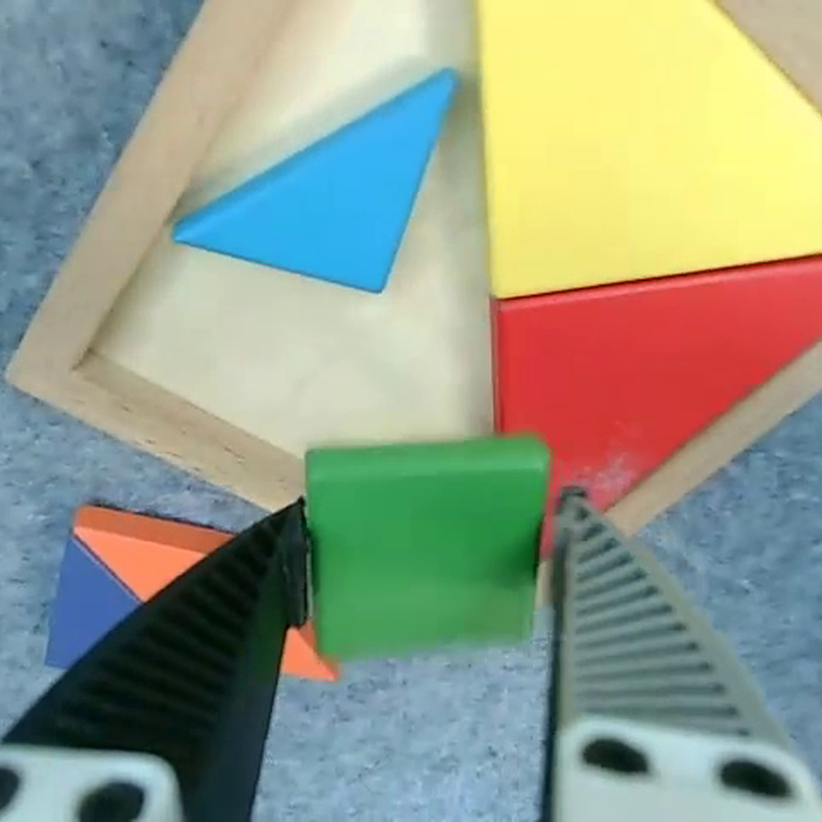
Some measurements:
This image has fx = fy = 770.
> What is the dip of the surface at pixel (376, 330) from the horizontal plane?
1 degree
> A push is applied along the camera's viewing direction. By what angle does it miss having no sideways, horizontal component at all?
36 degrees
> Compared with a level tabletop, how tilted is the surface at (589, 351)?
1 degree
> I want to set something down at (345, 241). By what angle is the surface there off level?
0 degrees
